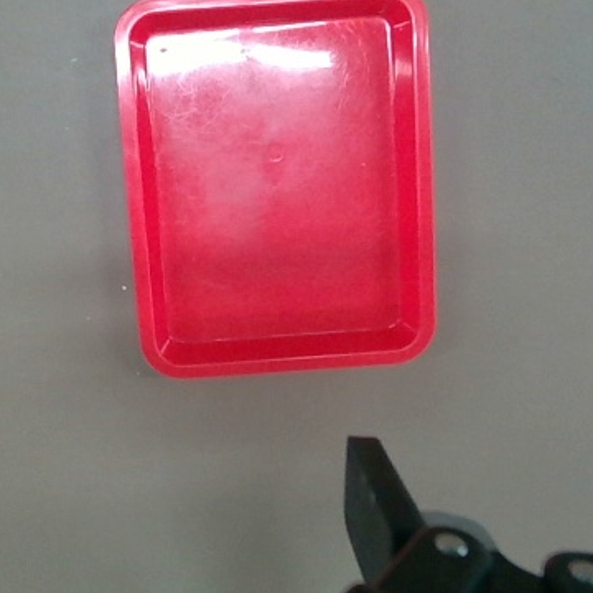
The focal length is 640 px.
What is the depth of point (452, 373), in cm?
60.3
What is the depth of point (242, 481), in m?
0.619
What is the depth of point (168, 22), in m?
0.546
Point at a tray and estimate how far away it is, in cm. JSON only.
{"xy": [274, 107], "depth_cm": 56.9}
